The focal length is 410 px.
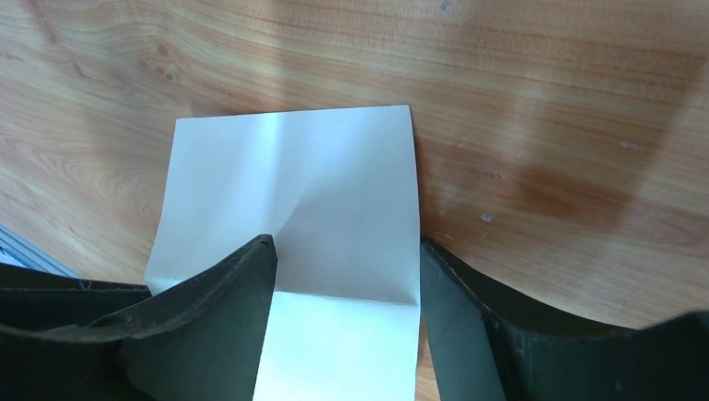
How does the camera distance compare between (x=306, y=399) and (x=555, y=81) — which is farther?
(x=306, y=399)

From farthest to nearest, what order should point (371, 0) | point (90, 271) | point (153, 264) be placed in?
1. point (90, 271)
2. point (153, 264)
3. point (371, 0)

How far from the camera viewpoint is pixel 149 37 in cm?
16.7

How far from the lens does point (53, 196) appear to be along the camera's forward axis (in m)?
0.339

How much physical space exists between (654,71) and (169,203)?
165 mm

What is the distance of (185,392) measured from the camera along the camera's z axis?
0.068 metres

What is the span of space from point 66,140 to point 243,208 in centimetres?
19.2

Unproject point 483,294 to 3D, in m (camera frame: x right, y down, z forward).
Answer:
(0.028, 0.021, 0.090)

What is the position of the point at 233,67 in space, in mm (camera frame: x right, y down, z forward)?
(-46, -50, 151)

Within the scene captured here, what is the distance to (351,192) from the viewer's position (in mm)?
138

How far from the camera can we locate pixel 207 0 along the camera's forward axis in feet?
0.461

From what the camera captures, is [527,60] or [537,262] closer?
[527,60]

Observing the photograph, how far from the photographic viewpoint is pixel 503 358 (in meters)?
0.070

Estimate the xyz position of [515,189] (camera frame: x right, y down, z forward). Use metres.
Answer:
(0.048, -0.003, 0.120)

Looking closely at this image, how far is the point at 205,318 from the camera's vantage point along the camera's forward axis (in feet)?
0.254

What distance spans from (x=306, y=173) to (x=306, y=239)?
0.023m

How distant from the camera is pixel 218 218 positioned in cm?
15.6

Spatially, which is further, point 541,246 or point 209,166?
point 209,166

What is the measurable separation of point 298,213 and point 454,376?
0.240 ft

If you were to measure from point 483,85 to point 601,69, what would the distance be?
27 millimetres

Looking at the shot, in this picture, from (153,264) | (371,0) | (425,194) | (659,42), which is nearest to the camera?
(659,42)

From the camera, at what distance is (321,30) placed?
124 millimetres

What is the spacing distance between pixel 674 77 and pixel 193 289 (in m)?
0.116
